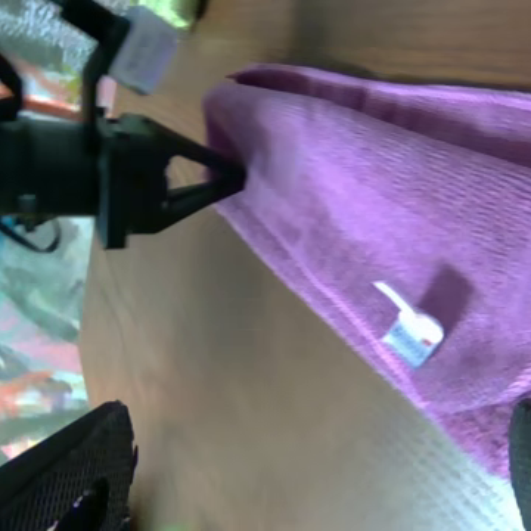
The gripper's remaining advance to be level with the purple cloth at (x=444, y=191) is 88 mm.
The axial distance from the jaws to the small white label at (x=412, y=338) is 77 mm.
To line the gripper up with the purple cloth, it should move 44 mm right and 26 mm up.
